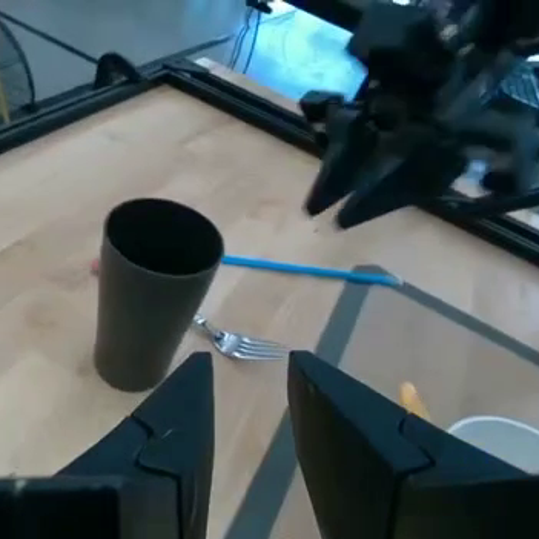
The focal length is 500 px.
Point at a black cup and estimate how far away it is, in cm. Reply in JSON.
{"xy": [163, 243], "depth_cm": 34.5}
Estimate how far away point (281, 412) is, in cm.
39.7
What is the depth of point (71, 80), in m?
2.762
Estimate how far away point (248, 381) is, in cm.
41.2
